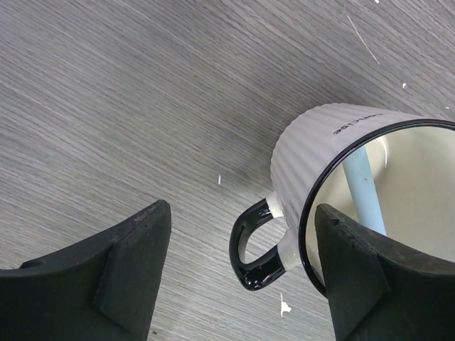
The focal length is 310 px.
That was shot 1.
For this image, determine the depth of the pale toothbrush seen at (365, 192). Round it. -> 15 cm
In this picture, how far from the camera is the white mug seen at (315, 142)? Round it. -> 14 cm
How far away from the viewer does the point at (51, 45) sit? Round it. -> 19 cm
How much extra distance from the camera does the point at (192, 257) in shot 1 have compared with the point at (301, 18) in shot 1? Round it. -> 5 cm
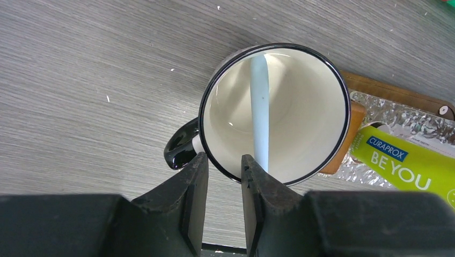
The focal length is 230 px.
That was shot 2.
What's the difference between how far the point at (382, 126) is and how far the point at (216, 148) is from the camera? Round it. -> 4 cm
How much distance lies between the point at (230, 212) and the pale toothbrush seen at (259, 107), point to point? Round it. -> 22 cm
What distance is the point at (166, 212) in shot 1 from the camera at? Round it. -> 15 cm
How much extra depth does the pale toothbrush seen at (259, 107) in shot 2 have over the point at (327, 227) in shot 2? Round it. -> 11 cm
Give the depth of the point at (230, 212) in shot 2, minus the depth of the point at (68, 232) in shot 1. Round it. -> 10 cm
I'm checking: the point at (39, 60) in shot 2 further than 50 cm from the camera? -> no
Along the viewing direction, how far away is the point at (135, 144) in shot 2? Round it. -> 25 cm
